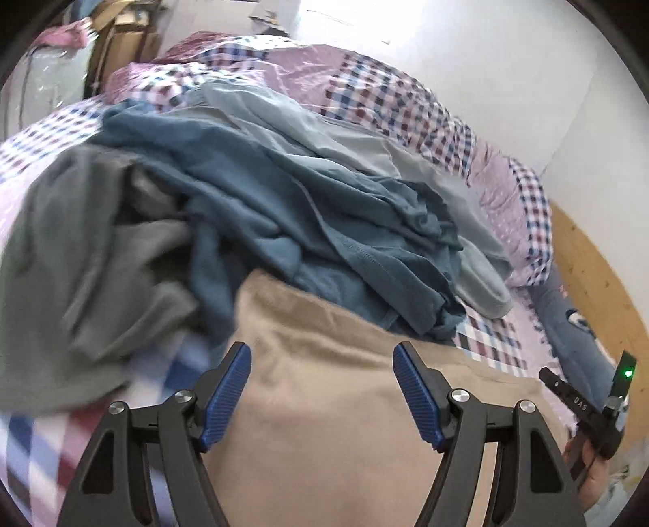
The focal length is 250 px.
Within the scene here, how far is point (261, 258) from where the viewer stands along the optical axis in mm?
181

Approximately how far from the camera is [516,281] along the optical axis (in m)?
0.593

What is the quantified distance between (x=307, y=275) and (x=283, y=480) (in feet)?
0.523

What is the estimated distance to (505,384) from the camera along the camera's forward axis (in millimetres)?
263

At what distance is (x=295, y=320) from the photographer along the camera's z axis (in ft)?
0.556

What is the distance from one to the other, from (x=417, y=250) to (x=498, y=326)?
0.838ft

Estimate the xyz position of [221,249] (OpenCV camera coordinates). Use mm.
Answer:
(-69, -22, 165)

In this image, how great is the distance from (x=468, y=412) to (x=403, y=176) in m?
0.571

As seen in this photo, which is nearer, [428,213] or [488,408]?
[488,408]

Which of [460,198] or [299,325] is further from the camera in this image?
[460,198]

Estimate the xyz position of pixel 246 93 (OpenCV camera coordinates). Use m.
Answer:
(-0.134, -0.346, 0.348)

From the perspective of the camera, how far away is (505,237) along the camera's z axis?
618mm

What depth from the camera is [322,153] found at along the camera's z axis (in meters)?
0.427

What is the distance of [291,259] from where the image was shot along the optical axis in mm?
208

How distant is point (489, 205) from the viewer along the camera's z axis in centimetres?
67.0

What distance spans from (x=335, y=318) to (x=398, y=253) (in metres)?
0.116

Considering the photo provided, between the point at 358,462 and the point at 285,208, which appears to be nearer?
the point at 358,462
